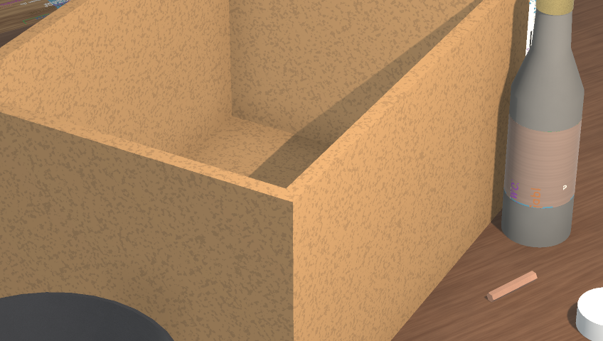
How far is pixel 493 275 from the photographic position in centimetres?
147.0

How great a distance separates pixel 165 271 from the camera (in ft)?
4.123

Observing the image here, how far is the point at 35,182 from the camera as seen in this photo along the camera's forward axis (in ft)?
4.203

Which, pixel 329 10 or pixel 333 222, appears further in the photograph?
pixel 329 10

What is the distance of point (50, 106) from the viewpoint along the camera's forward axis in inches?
55.34

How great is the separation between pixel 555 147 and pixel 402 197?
0.178 meters

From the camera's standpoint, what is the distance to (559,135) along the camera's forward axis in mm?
1446

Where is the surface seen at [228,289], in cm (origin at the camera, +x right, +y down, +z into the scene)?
(-5.1, 8.3, 123.4)

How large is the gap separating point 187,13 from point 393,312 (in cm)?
35.0

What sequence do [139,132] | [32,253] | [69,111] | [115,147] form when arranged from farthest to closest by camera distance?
[139,132] > [69,111] > [32,253] > [115,147]

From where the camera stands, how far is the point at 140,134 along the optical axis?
1.542 metres

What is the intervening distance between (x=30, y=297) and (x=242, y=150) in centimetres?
41.7

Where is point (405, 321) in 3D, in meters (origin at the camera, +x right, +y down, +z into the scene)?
(0.083, 0.121, 1.414)

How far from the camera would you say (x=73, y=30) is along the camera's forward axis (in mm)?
1406

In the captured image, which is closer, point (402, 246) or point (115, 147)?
point (115, 147)

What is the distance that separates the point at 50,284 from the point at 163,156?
17.6 centimetres

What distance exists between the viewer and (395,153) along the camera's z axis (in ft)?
4.264
